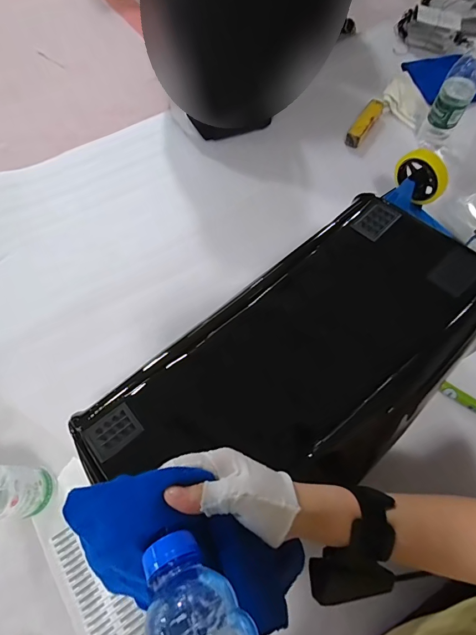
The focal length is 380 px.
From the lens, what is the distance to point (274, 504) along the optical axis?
0.934 ft

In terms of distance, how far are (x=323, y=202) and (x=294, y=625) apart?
709 millimetres

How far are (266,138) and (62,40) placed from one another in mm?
701

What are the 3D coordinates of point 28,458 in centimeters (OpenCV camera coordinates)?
(-33.2, 22.3, 60.9)

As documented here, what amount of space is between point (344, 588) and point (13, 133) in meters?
1.092

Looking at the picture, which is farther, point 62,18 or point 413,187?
point 62,18

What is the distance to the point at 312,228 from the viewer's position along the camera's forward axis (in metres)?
0.738

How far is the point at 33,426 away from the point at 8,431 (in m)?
0.039

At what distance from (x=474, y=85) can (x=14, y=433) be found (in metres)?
1.031

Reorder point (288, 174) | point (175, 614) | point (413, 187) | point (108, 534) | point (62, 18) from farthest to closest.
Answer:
1. point (62, 18)
2. point (288, 174)
3. point (413, 187)
4. point (108, 534)
5. point (175, 614)

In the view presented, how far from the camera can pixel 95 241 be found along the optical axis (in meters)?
0.813

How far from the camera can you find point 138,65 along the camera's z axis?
0.969 meters

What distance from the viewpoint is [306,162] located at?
32.46 inches

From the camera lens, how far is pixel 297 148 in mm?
833

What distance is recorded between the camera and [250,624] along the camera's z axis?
246 mm

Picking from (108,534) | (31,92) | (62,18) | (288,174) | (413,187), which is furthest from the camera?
(62,18)

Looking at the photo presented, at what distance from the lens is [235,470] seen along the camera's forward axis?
30.1 centimetres

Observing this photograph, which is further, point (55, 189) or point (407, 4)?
point (407, 4)

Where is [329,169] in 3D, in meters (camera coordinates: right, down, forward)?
(0.199, -0.318, 0.810)

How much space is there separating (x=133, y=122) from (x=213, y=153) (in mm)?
235

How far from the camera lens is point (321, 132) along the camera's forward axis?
0.843 meters

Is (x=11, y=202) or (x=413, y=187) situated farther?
(x=11, y=202)

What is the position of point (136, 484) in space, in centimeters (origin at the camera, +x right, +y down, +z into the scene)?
(-7.7, 12.8, 29.2)
